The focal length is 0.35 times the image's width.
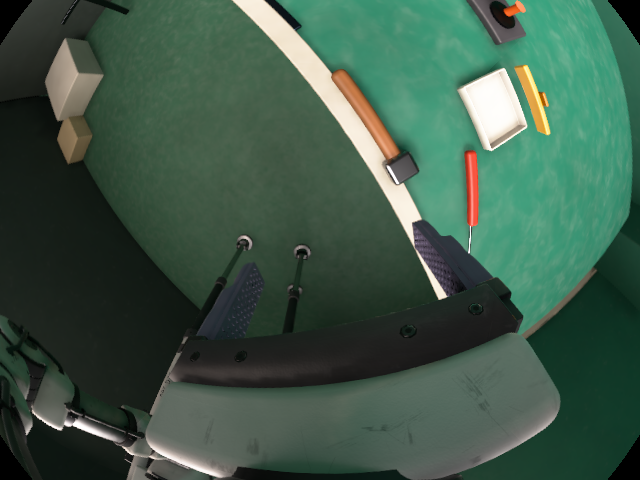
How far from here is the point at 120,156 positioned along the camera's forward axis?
99.4 cm

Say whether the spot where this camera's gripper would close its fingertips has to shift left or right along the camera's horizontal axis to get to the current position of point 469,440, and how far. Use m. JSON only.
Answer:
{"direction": "right", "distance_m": 0.018}

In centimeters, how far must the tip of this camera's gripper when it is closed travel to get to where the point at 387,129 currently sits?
20.1

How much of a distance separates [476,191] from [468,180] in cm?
2.1

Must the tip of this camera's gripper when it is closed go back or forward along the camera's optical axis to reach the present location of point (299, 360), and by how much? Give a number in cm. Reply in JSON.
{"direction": "back", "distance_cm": 9.7}

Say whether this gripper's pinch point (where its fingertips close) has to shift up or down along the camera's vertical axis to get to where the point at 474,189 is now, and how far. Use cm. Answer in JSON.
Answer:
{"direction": "up", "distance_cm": 8.4}

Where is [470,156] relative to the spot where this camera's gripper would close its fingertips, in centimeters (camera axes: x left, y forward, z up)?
(-20.0, 9.9, 12.7)

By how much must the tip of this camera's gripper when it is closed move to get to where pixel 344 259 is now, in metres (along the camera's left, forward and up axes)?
(-0.132, 1.145, -0.103)

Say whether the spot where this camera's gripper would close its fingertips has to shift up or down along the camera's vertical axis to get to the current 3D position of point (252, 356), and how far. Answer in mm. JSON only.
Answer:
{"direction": "down", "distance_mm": 25}

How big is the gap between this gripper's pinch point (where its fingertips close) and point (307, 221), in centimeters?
105.3

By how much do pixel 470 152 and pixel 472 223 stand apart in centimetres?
11.0

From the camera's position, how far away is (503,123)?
0.233 metres

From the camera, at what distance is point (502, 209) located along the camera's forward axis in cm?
29.8

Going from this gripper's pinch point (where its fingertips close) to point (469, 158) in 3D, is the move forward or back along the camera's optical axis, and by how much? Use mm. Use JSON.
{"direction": "forward", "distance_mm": 102}

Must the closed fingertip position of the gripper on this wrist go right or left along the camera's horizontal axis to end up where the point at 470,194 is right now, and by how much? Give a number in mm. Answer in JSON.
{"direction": "right", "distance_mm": 213}

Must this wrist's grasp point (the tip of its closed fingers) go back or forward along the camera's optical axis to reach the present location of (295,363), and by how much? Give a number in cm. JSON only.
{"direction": "back", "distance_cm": 9.7}

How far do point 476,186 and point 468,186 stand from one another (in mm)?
13

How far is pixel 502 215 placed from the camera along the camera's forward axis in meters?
0.303

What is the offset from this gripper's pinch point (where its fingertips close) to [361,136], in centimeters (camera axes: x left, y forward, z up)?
(-4.2, 10.4, 13.8)

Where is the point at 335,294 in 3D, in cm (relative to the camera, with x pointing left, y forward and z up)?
(-9.9, 141.5, -34.9)
